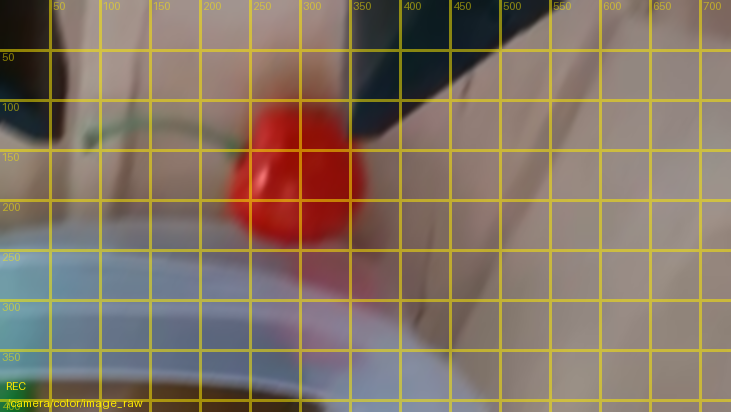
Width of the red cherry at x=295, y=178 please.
0.024 metres
